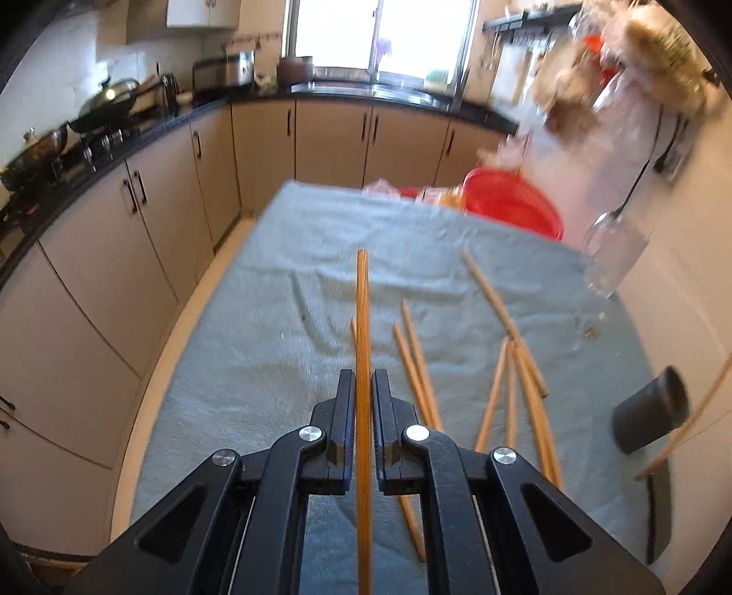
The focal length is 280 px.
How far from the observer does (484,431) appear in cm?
22.1

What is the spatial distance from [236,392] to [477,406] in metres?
0.225

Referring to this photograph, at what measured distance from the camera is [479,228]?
17.96 inches

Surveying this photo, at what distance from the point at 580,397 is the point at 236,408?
1.246ft

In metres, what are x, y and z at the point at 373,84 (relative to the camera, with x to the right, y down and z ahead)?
(0.055, -1.279, 1.262)

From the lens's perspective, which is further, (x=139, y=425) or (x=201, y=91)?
(x=201, y=91)

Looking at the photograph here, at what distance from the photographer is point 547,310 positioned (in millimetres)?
346

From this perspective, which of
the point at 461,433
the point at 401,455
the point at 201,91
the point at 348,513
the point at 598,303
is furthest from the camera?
the point at 201,91

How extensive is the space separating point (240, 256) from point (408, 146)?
1177 mm

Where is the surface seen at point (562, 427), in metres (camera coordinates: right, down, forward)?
(0.220, 0.134, 0.232)

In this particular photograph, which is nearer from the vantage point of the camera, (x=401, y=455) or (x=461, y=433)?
(x=401, y=455)

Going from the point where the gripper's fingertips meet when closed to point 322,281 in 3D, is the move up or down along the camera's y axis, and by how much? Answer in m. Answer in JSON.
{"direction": "up", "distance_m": 0.063}

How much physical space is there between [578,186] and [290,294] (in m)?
0.932

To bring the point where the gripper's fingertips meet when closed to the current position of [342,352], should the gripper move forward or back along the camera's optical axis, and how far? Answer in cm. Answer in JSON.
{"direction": "forward", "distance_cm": 13.6}

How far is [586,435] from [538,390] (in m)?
0.093

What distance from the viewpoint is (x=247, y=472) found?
64 millimetres

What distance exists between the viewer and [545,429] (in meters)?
0.228

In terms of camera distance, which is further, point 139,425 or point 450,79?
point 450,79

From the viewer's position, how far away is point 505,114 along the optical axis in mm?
1112

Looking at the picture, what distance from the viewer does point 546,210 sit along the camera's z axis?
0.735 meters

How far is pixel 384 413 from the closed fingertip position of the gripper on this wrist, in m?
0.044

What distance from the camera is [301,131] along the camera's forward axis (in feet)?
3.819

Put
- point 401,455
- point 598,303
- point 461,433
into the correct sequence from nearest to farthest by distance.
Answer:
point 401,455 < point 461,433 < point 598,303

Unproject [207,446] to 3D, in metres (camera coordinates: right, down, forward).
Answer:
(-0.130, 0.117, 0.186)

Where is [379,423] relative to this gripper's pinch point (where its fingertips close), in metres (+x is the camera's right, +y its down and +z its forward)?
(0.005, 0.003, -0.047)

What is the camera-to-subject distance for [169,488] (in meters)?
0.151

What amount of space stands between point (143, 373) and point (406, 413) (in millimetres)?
1135
